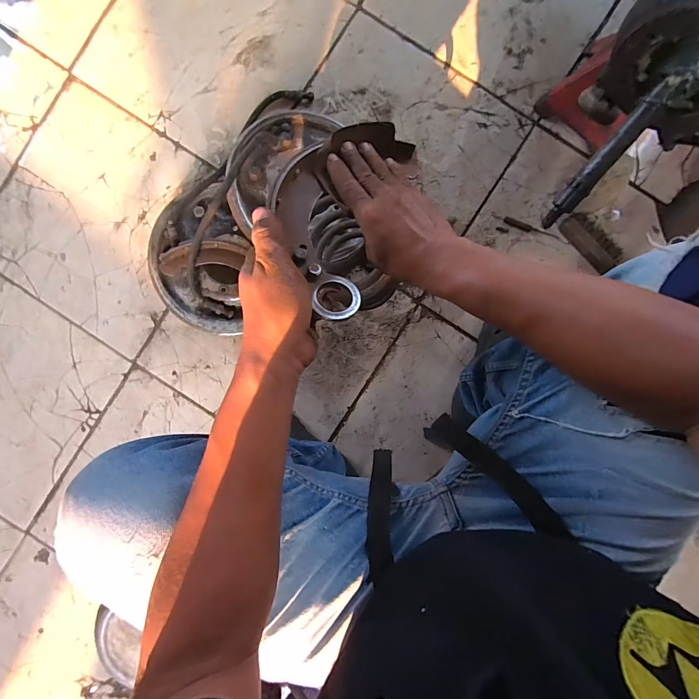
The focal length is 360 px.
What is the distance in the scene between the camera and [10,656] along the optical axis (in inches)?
28.69

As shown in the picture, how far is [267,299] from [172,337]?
21.16 inches

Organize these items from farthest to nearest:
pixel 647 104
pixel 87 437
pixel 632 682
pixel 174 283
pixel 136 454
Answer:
pixel 87 437 → pixel 174 283 → pixel 647 104 → pixel 136 454 → pixel 632 682

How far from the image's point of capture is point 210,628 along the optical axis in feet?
0.774

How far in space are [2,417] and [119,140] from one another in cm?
59.8

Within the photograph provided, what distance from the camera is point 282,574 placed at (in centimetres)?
31.9

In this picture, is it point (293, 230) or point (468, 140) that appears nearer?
point (293, 230)

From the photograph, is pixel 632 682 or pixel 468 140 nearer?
pixel 632 682

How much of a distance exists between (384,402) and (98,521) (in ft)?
1.660

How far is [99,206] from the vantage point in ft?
2.274

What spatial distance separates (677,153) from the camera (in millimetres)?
660

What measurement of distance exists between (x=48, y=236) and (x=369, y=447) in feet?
2.489

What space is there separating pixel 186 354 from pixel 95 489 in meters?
0.461

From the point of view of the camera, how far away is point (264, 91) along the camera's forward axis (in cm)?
67.6

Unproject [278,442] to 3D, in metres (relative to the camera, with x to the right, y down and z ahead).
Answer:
(-0.054, 0.071, 0.270)

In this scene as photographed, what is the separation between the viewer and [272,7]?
2.194ft

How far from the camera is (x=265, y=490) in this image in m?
0.264

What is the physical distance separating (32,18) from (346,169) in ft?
2.688

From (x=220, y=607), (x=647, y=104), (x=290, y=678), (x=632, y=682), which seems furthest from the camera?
(x=647, y=104)

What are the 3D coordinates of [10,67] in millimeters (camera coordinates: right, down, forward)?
(-640, -532, 671)

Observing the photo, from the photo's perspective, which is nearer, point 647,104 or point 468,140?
point 647,104

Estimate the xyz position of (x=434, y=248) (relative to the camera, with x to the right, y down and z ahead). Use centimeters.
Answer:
(7.4, -8.8, 30.9)

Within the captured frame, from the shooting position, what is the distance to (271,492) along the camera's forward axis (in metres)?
0.267
